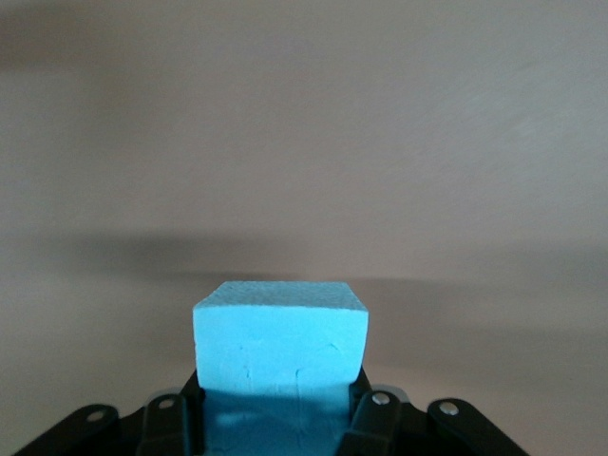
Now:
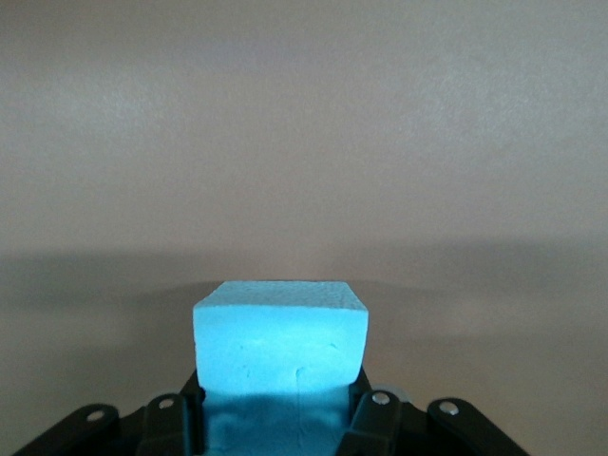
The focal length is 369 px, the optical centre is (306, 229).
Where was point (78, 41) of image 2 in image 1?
[81, 191]
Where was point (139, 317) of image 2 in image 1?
[114, 377]
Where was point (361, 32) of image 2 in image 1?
[270, 193]
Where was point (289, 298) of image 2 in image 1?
moved
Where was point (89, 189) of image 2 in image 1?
[85, 288]
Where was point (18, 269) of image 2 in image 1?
[38, 337]
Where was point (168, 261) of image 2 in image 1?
[134, 341]
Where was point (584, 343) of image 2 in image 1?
hidden
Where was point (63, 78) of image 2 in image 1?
[70, 214]
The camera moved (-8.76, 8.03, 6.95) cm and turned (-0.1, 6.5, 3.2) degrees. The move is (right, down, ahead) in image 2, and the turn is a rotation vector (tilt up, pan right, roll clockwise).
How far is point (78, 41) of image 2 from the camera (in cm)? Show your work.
Match in image 1: (81, 191)
Lens distortion: small
Without the rotation = (81, 191) rotated by (0.1, -6.5, -3.2) degrees = (17, 202)
Parallax in y = 202 − 41 = 161 px
Pixels from centre = 202 − 229 = -27 px
Depth = (focal length × move down − pixels from centre × move ahead) / parallax = (369 × 8.03 − (-27) × 6.95) / 161 = (2963.07 − (-187.65)) / 161 = 3150.72 / 161 = 19.6 cm
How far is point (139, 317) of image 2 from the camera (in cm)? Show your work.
Match in image 1: (114, 377)
Lens distortion: small
Without the rotation = (114, 377) rotated by (0.1, -6.5, -3.2) degrees = (67, 399)
Parallax in y = 399 − 317 = 82 px
Pixels from centre = 399 − 229 = 170 px
Depth = (focal length × move down − pixels from centre × move ahead) / parallax = (369 × 8.03 − 170 × 6.95) / 82 = (2963.07 − 1181.5) / 82 = 1781.57 / 82 = 21.7 cm
